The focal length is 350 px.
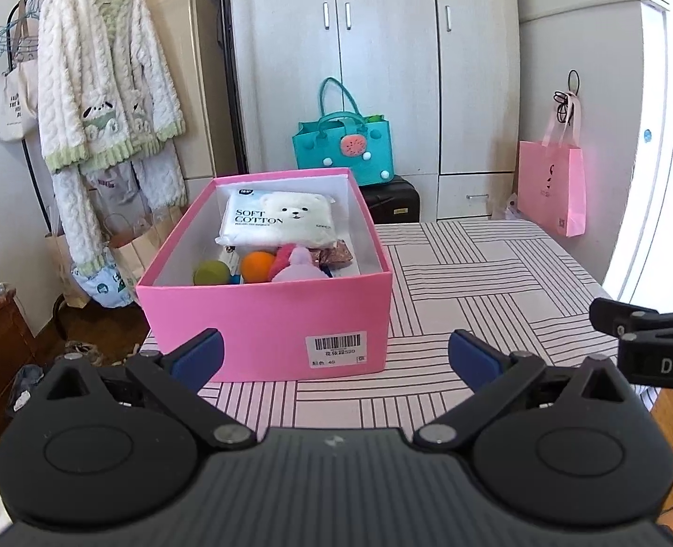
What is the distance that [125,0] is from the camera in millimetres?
710

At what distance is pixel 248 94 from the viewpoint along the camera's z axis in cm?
103.8

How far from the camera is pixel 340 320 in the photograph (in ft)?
0.876

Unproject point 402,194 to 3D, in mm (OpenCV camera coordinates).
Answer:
(206, -245, 1062)

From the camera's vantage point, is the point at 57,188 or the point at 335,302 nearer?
the point at 335,302

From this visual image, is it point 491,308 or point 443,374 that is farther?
point 491,308

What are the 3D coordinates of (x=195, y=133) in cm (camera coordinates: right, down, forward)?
(-54.1, -53.0, 118.5)

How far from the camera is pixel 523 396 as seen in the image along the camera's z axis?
75 mm

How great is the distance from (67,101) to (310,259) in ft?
2.727

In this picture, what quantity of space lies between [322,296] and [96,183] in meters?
1.432

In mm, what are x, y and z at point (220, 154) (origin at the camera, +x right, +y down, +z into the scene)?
(-467, -473, 1297)

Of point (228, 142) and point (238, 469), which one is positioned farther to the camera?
point (228, 142)

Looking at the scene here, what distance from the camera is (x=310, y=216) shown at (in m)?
0.421

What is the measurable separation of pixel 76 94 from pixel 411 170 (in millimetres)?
1139

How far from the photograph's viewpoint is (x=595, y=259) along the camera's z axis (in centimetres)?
80.6

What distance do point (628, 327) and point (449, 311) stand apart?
0.253 meters

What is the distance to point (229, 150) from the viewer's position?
1.364m

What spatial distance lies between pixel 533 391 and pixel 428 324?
28.9 centimetres

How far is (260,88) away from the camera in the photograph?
1032mm

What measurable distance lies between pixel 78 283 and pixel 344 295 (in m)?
1.393

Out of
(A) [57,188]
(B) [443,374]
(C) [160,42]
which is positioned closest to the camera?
(B) [443,374]

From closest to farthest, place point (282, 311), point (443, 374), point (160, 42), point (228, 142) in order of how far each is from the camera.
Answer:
1. point (282, 311)
2. point (443, 374)
3. point (160, 42)
4. point (228, 142)

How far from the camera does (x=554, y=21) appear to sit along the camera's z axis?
753mm
